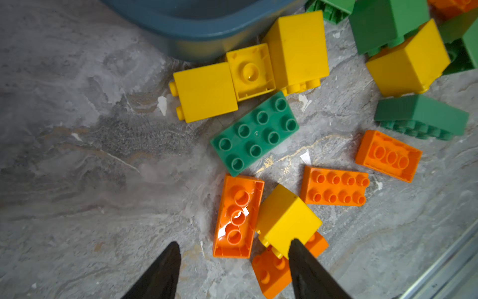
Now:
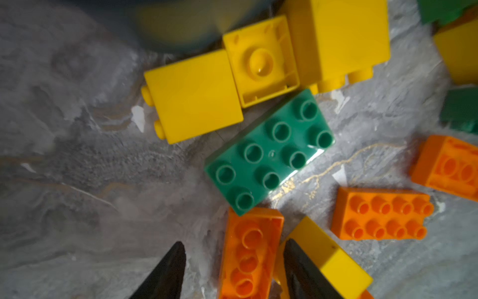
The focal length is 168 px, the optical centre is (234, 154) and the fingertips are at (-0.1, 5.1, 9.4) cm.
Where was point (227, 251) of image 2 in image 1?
[222, 207]
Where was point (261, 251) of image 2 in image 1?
[248, 209]
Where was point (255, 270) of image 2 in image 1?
[243, 223]
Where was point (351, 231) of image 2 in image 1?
[312, 196]
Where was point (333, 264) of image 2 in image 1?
[293, 209]
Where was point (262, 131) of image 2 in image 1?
[250, 116]
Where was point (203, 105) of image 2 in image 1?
[211, 97]
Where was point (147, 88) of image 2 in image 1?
[174, 83]
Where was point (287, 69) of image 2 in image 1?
[267, 78]
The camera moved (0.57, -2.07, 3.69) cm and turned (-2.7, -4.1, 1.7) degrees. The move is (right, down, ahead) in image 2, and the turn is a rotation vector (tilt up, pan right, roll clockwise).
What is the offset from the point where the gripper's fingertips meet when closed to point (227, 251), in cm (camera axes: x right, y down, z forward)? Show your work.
Same point in image 1: (222, 207)
Lens distortion: small
With the camera's turn undone = (222, 207) rotated by (2.7, 4.1, -1.7) degrees = (236, 198)
Parallax in y = 198 - 251 = -53 px
Pixels from centre = 198 - 154 = 44 px
Depth = (focal length · move down - pixels from centre · move ahead) / parallax = (168 · (-2.07) - 44 · 3.69) / (-53) = (-347.76 - 162.36) / (-53) = -510.12 / (-53) = 9.6 cm
Right of the camera ≈ -0.4 cm
Down from the camera ≈ 5.2 cm
Offset = (right, down, depth) - fingertips = (-0.4, 5.2, 9.6) - (-0.1, 5.1, 9.4) = (-0.3, 0.1, 0.2) cm
Between the fingers? yes
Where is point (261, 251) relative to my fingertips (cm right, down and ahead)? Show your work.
Same point in image 1: (248, 209)
Lens distortion: small
With the camera's turn undone = (248, 209) rotated by (2.7, 4.1, -1.7) degrees = (261, 200)
Parallax in y = 200 - 251 = -51 px
Pixels from centre = 200 - 154 = 46 px
Depth = (focal length · move down - pixels from centre · move ahead) / parallax = (168 · (-2.07) - 46 · 3.69) / (-51) = (-347.76 - 169.74) / (-51) = -517.5 / (-51) = 10.1 cm
Right of the camera ≈ 1.7 cm
Down from the camera ≈ 5.4 cm
Offset = (right, down, depth) - fingertips = (1.7, 5.4, 10.1) - (-0.1, 5.1, 9.4) = (1.8, 0.3, 0.7) cm
Between the fingers? yes
